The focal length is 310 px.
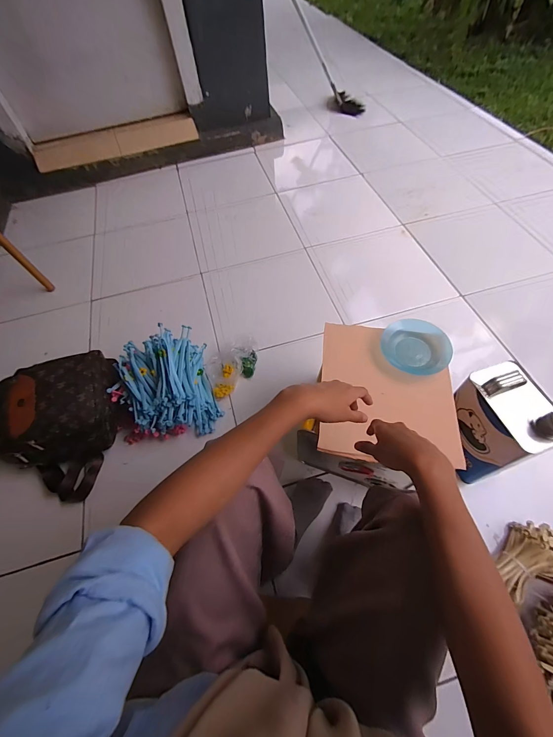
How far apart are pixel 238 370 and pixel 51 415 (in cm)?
43.6

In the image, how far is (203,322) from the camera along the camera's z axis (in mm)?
994

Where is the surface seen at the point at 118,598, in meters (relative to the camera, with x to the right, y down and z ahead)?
(-0.113, 0.165, 0.224)

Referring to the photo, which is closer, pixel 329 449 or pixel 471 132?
pixel 329 449

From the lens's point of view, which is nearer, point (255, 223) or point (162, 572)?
point (162, 572)

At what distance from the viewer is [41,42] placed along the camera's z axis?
1113 millimetres

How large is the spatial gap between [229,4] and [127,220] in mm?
870

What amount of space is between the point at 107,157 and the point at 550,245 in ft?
5.799

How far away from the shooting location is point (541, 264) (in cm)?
104.4

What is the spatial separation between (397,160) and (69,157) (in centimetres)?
152.3

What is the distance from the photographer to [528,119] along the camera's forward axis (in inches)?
72.65

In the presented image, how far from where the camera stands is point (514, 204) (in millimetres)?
1162

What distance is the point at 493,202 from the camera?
1.183 metres

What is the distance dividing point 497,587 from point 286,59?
204.1 cm

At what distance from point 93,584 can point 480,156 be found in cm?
188.5

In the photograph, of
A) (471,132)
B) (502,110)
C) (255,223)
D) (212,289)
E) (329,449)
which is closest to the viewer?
(329,449)

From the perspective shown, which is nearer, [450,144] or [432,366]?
[432,366]

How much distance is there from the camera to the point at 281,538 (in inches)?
15.24

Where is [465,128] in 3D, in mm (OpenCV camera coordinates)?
(920, -1170, 1522)

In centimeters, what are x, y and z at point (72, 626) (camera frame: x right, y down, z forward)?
(-13.1, 16.6, 20.1)

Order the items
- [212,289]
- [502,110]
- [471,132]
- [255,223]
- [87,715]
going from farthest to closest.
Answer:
[502,110] → [471,132] → [255,223] → [212,289] → [87,715]

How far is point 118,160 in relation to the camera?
4.582ft

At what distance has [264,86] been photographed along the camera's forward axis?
1375mm
